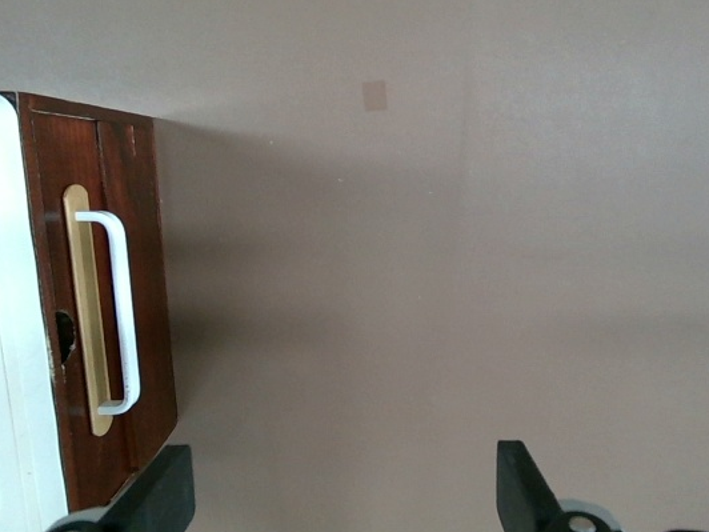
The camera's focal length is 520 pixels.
Distance of the spot at x=125, y=331 from the lens in millimetres?
I'd estimate 439 mm.
So how far away from us is the spot at x=704, y=292 in this picture in millimetres?
It's 556 mm away.
What distance is there between the spot at x=167, y=31 and the spot at x=392, y=79 in millimetres?
They're about 229 mm apart.
What's the range from the camera to the spot at x=55, y=267 in millimetres?
About 388 mm from the camera.
Verify: the spot at x=33, y=103 has smaller depth from the camera than the spot at x=392, y=79. Reply YES or NO.
YES
Work out how far the spot at x=167, y=31 is from the camera's viewpoint. In millimetres, please.
518 mm from the camera.
